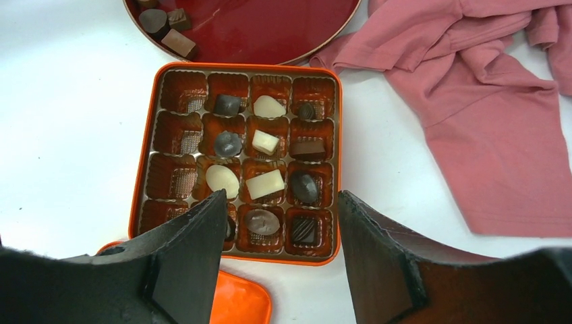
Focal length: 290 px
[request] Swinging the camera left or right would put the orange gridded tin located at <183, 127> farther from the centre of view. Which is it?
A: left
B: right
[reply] B: right
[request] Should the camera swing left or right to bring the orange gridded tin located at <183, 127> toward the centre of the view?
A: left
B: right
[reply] A: left
